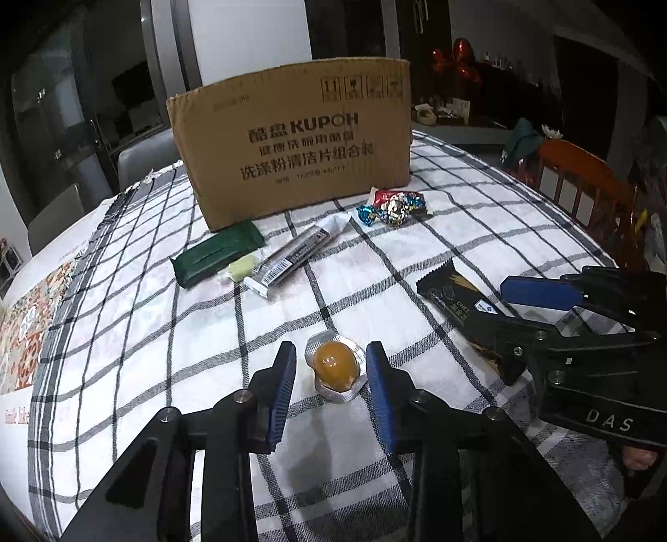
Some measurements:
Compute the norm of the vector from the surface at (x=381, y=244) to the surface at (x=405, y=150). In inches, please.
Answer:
4.8 in
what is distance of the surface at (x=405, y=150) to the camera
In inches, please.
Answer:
9.6 in
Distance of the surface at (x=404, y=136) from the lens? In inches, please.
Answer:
9.1 in
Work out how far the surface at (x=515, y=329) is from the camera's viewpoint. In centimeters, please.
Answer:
9.6 cm
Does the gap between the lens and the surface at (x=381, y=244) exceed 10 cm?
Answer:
yes
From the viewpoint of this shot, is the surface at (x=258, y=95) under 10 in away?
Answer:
yes
